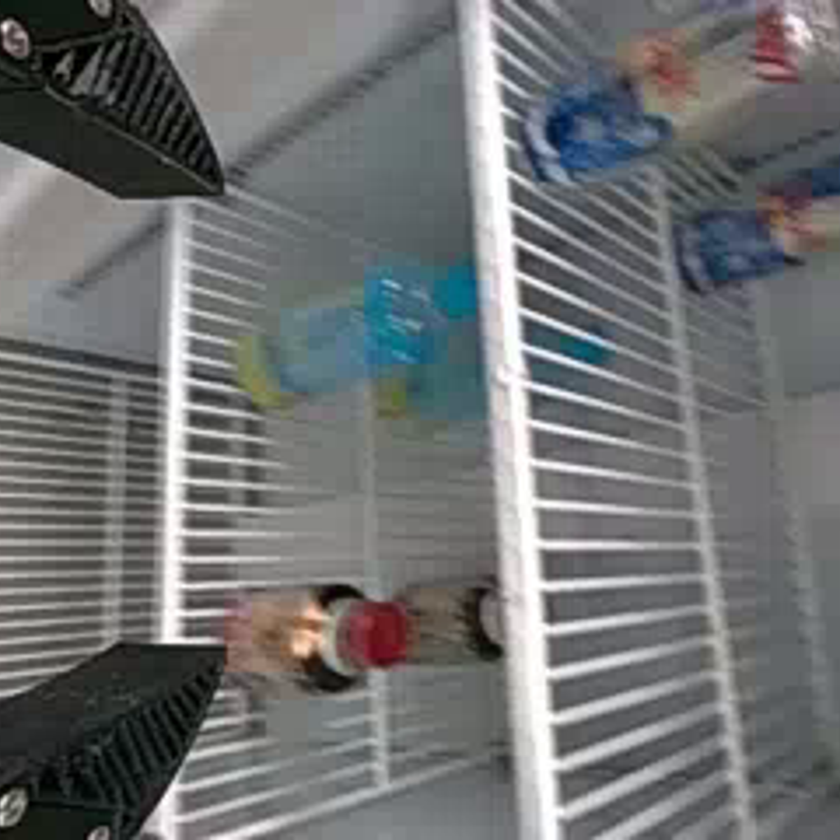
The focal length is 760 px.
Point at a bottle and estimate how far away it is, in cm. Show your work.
Position in the image: (306, 638)
Edges: (318, 589), (318, 691)
Size in pixels = 691 - 589 = 102 px
Physical size ≈ 5.8 cm
Distance = focal length × physical size / size in pixels = 760 × 5.8 / 102 = 43.2 cm
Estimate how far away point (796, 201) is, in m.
0.42
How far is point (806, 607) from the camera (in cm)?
54.6
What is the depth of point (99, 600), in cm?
88.1
